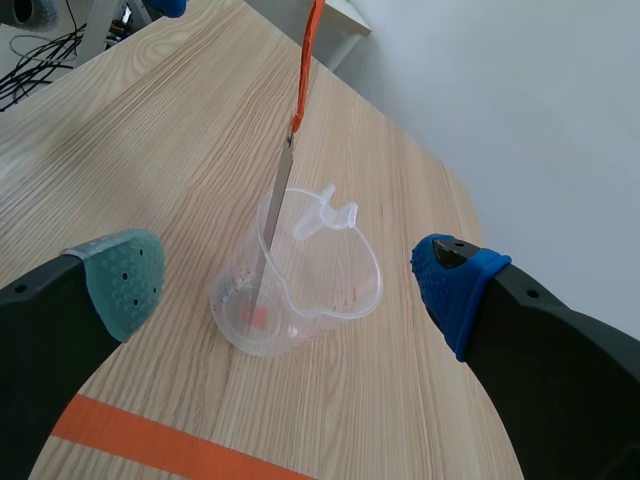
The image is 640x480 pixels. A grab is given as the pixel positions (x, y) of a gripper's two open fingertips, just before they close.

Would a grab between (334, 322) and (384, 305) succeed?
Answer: No

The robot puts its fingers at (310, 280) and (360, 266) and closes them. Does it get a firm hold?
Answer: Yes

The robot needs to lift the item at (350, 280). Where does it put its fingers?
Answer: [[251, 197], [287, 246]]

